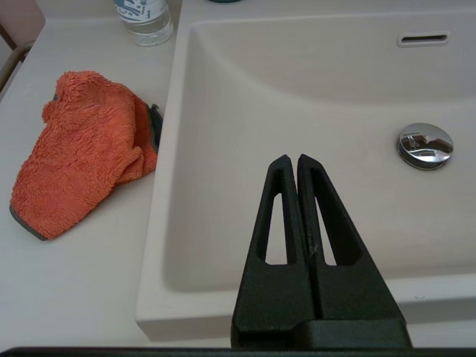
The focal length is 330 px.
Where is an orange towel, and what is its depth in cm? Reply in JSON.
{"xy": [77, 151], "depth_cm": 29.3}
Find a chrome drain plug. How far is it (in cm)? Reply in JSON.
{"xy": [425, 144], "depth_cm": 41.8}
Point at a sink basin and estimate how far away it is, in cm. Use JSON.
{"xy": [295, 111], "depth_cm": 45.8}
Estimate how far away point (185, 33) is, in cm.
38.0
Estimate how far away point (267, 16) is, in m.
0.400
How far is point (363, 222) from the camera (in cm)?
35.7
